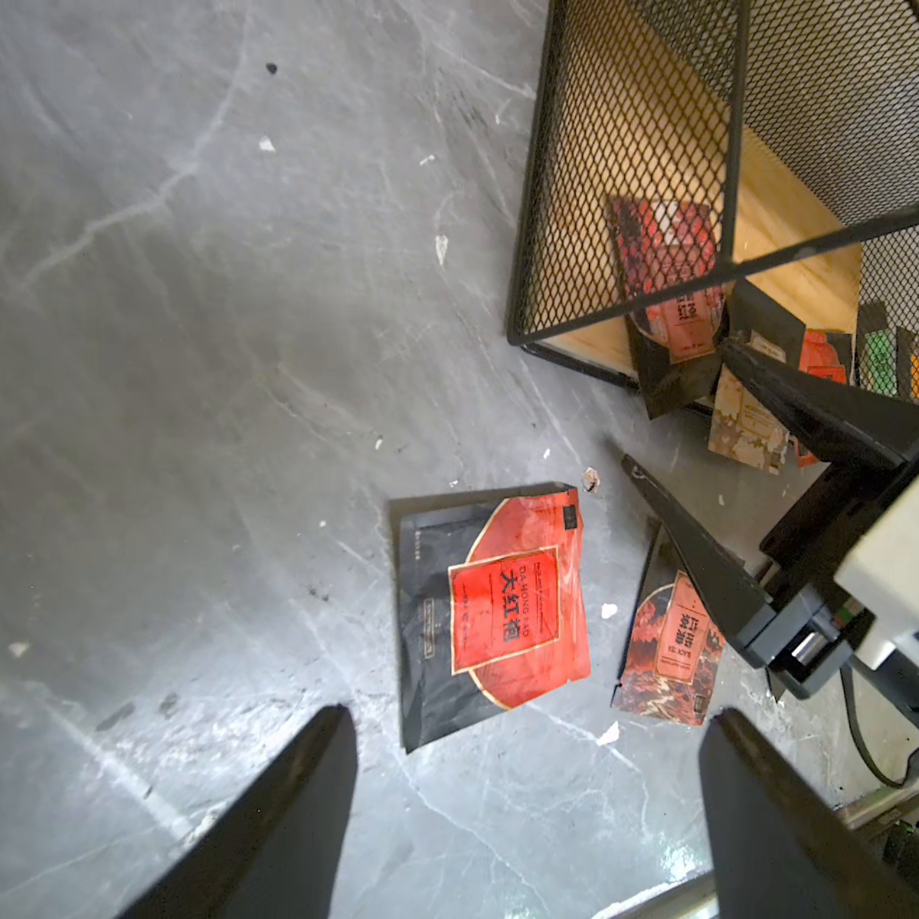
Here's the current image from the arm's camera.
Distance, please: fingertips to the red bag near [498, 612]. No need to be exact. 0.11 m.
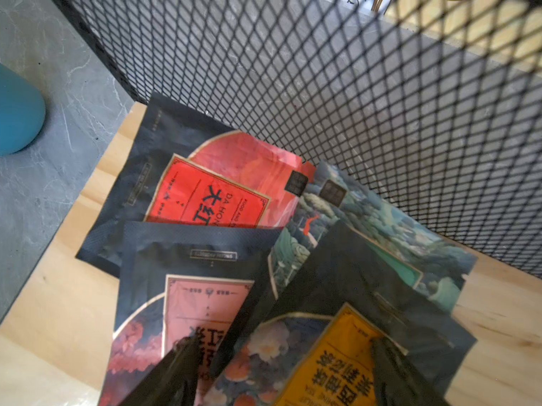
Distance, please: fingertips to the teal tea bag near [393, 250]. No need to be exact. 0.06 m.
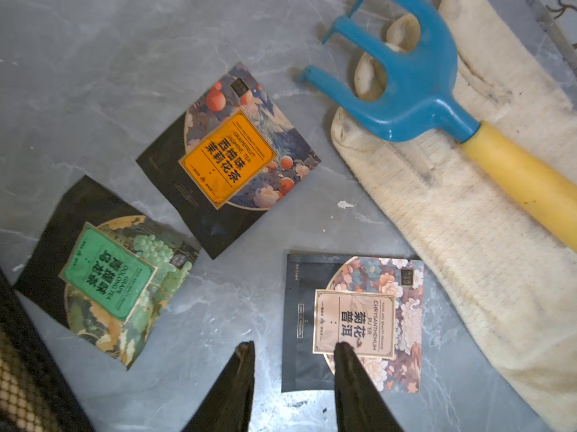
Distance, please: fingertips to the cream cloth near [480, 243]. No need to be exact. 0.14 m.
